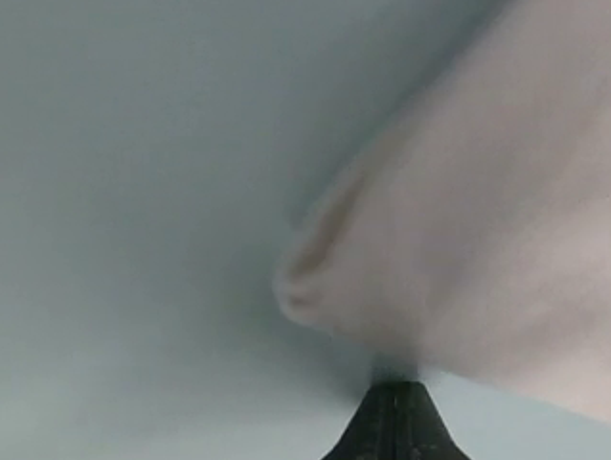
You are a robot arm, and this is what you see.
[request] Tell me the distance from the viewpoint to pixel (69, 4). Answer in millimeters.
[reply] 85 mm
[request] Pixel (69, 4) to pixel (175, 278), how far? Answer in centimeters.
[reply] 4.3 cm
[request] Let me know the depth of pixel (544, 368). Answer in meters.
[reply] 0.136 m
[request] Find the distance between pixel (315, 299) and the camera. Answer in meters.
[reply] 0.119 m
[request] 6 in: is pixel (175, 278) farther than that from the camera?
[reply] no
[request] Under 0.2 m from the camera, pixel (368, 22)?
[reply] yes
